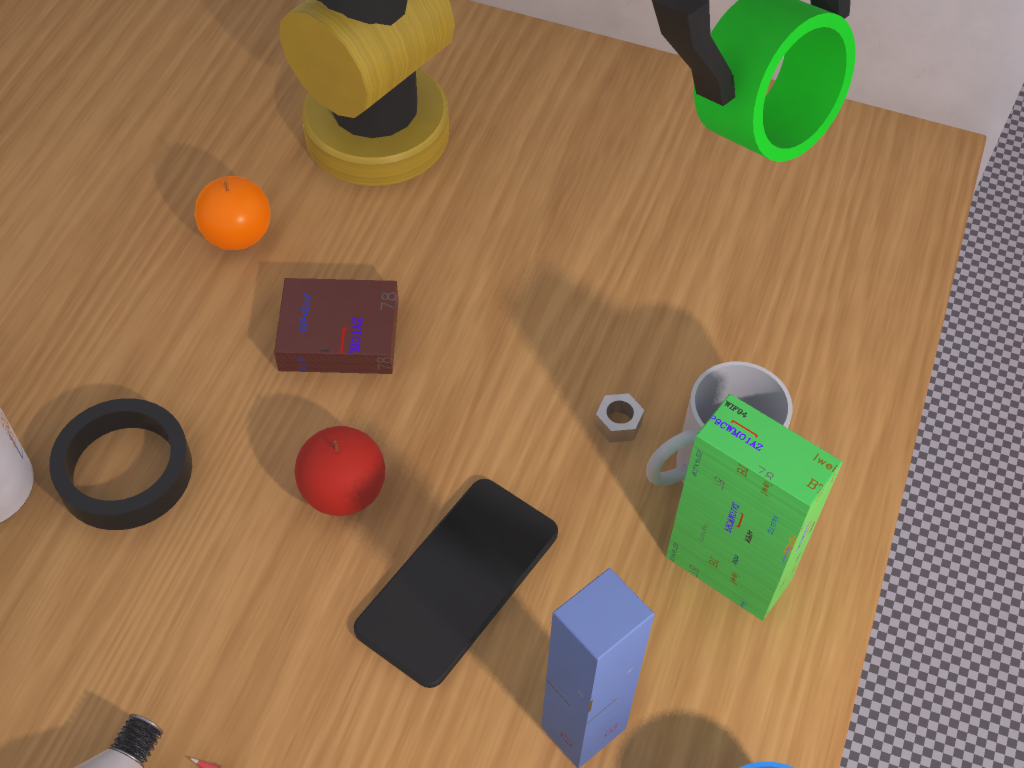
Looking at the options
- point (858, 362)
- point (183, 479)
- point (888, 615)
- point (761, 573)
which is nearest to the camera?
point (761, 573)

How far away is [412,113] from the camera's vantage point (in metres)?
1.165

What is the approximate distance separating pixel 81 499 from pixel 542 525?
331 mm

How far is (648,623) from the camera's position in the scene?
761 millimetres

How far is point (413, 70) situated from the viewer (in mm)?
1110

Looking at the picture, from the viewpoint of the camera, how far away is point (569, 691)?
2.672 feet

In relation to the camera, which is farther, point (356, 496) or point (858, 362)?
point (858, 362)

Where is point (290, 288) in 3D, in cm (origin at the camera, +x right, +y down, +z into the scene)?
(-17.5, -7.6, 107.8)

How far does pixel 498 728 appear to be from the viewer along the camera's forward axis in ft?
2.989

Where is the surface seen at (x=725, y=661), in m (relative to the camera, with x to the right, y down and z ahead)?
(0.147, 0.191, 0.940)

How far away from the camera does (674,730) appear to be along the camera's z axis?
35.91 inches

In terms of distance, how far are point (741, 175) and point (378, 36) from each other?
0.342m

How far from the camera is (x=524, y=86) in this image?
1244 millimetres

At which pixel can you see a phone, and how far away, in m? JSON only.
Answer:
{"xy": [455, 582], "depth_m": 0.960}

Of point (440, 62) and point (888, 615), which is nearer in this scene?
point (440, 62)

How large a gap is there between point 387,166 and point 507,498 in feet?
1.066

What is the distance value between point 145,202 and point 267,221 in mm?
123

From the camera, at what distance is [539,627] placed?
952 millimetres
